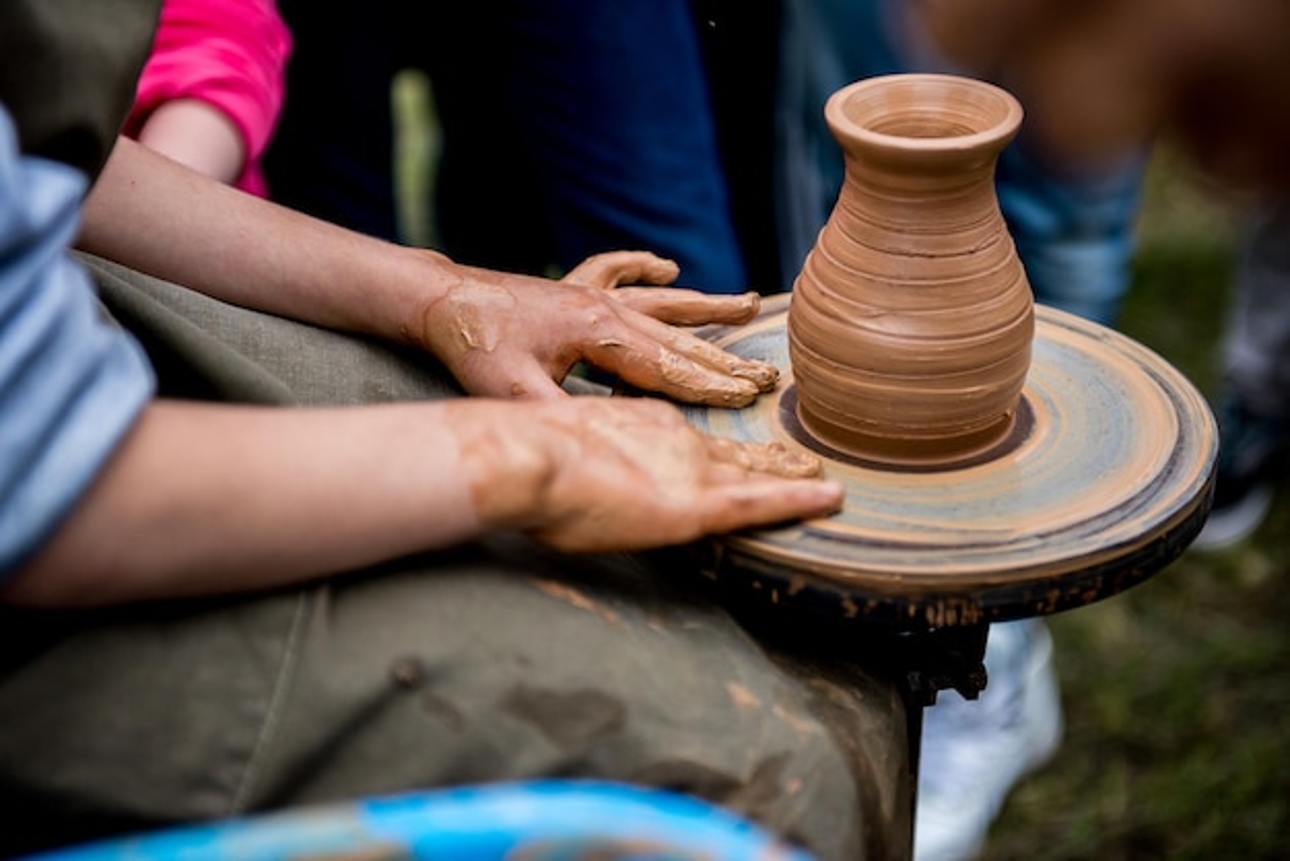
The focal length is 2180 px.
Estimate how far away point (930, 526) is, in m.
1.025
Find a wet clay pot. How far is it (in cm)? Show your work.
Location: (915, 281)
Opposite edges: (903, 462), (928, 75)
Span in the image = √((928 - 903)² + (462 - 75)²) = 388 px
Real span ≈ 18.9 cm
Depth = focal length · real span / span in the image = 2180 · 18.9 / 388 = 106.2 cm
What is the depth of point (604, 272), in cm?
121.0
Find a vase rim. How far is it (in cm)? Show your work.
Location: (926, 108)
Opposite edges: (825, 108), (1023, 114)
Span in the image = √((1023 - 825)² + (114 - 108)²) = 198 px
Real span ≈ 9.7 cm
Depth = focal length · real span / span in the image = 2180 · 9.7 / 198 = 106.8 cm
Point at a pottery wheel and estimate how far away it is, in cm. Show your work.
Location: (998, 505)
Opposite edges: (705, 550), (1212, 460)
Span in the image = √((1212 - 705)² + (550 - 460)²) = 515 px
Real span ≈ 24.5 cm
Depth = focal length · real span / span in the image = 2180 · 24.5 / 515 = 103.7 cm
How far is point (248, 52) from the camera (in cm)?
137.1
